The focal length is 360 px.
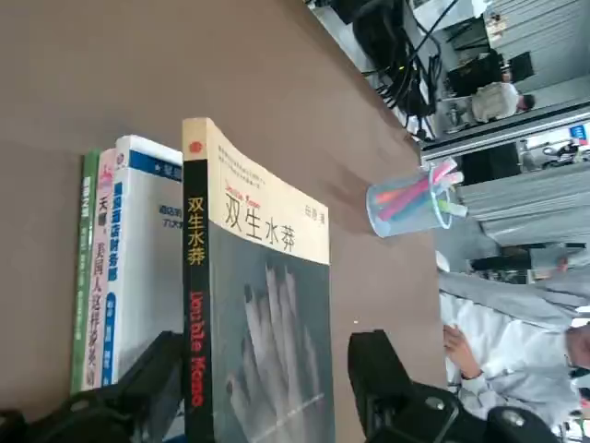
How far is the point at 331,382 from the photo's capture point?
0.275 metres

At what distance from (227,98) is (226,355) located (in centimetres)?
23.5

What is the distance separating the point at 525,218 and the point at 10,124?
6.106 meters

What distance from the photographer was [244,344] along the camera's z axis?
16.7cm

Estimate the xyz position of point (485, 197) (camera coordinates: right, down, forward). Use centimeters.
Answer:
(264.3, -39.8, 499.8)

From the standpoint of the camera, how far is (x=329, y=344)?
0.931 feet

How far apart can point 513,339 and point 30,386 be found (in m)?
1.136

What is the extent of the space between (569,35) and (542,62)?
0.413m

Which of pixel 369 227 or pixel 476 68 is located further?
pixel 476 68

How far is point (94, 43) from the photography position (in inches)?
8.68

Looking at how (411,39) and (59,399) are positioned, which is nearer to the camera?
(59,399)

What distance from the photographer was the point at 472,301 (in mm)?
1054

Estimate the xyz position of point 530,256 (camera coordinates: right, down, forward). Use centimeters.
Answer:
(305.1, 40.4, 463.8)

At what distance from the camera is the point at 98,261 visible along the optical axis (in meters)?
0.181

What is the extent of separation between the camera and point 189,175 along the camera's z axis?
0.150 m

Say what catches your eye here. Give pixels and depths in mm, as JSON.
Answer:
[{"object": "green-spined book", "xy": [86, 278], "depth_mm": 184}]

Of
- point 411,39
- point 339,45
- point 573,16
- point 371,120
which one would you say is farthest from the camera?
point 573,16

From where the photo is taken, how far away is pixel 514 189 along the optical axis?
4.765 metres
